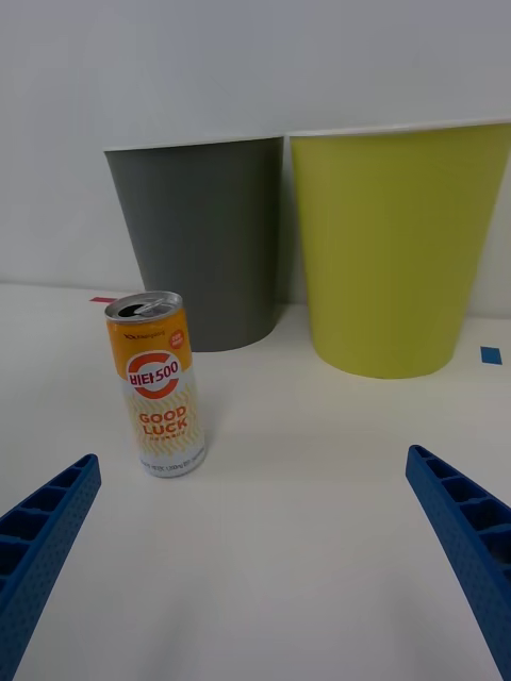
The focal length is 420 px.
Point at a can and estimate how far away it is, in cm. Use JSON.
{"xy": [158, 383], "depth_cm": 27.7}
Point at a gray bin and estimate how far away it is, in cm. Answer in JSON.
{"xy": [201, 239], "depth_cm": 42.7}
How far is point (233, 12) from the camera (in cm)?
47.3
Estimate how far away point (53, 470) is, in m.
0.334
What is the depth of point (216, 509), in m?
0.290
